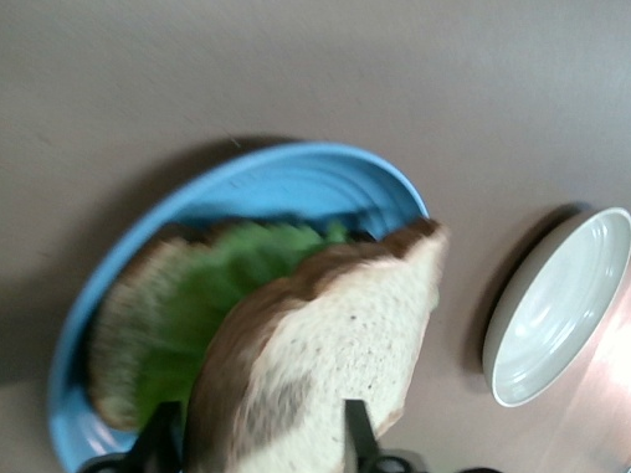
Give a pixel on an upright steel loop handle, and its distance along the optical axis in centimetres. Not found.
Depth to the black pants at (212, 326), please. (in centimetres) Not in frame.
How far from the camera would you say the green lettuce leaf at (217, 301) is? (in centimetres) 18.2
